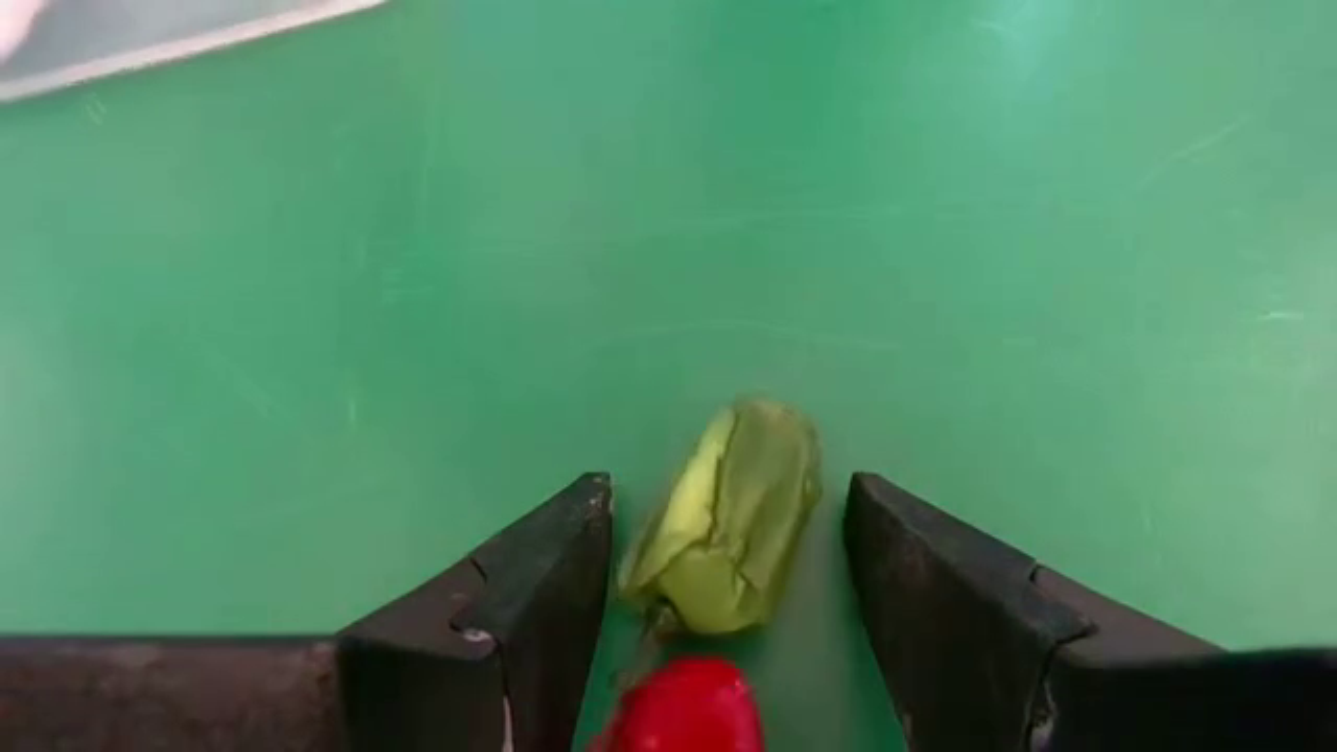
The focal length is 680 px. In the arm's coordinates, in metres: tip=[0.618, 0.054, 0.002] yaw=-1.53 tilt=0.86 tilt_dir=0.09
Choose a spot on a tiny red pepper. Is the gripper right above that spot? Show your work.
Tiny red pepper: at (690, 709)
Going straight down, the gripper lands at: (736, 500)
Offset right in the image ~ -0.008 m
Offset up in the image ~ -0.031 m
Image right, in the arm's axes = (cos(yaw), sin(yaw)) = (cos(-1.53), sin(-1.53)) = (0.041, -0.999)
Image up, in the arm's axes = (-sin(yaw), cos(yaw)) = (0.999, 0.041)
Move = offset right * image right + offset up * image up = -0.008 * (0.041, -0.999) + (-0.031) * (0.999, 0.041) = (-0.031, 0.007) m
Goal = tip + move = (0.618, 0.054) + (-0.031, 0.007) = (0.587, 0.061) m
Length of the move = sqrt((-0.031)**2 + 0.007**2) = 0.032 m
Lined up (within 0.02 m)? 0.032 >= 0.02, so no
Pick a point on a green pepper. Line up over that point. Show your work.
Green pepper: at (707, 560)
Going straight down, the gripper lands at: (736, 500)
Offset right in the image ~ -0.005 m
Offset up in the image ~ -0.011 m
Image right, in the arm's axes = (cos(yaw), sin(yaw)) = (cos(-1.53), sin(-1.53)) = (0.041, -0.999)
Image up, in the arm's axes = (-sin(yaw), cos(yaw)) = (0.999, 0.041)
Move = offset right * image right + offset up * image up = -0.005 * (0.041, -0.999) + (-0.011) * (0.999, 0.041) = (-0.011, 0.005) m
Goal = tip + move = (0.618, 0.054) + (-0.011, 0.005) = (0.607, 0.059) m
Length of the move = sqrt((-0.011)**2 + 0.005**2) = 0.012 m
Lined up before the move (within 0.02 m)? 0.012 < 0.02, so yes
